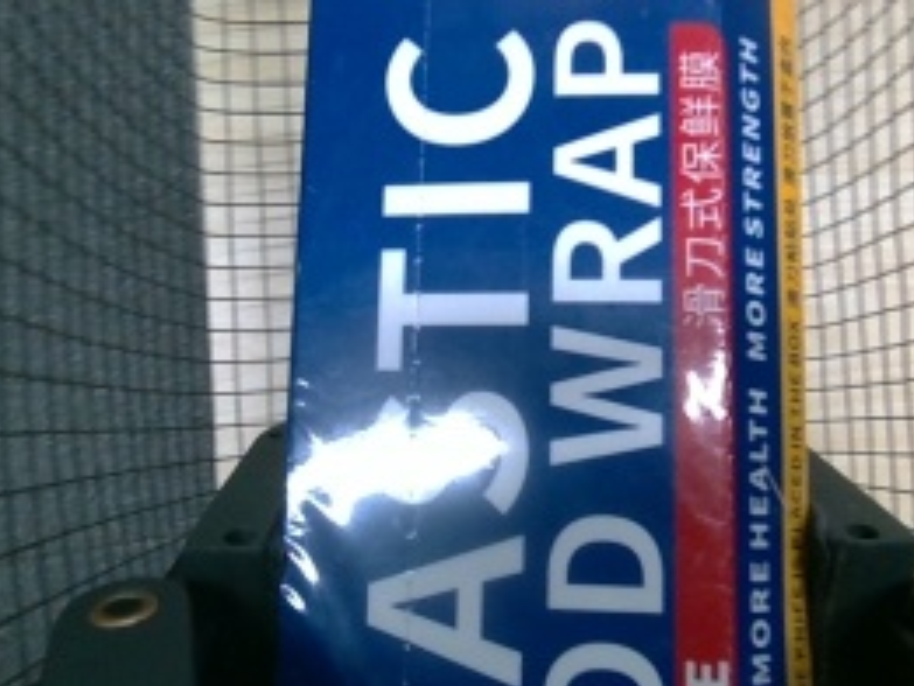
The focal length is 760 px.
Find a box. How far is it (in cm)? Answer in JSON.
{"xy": [544, 666], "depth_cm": 7.0}
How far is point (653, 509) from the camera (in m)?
0.071
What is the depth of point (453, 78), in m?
0.078
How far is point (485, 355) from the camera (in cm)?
7.4
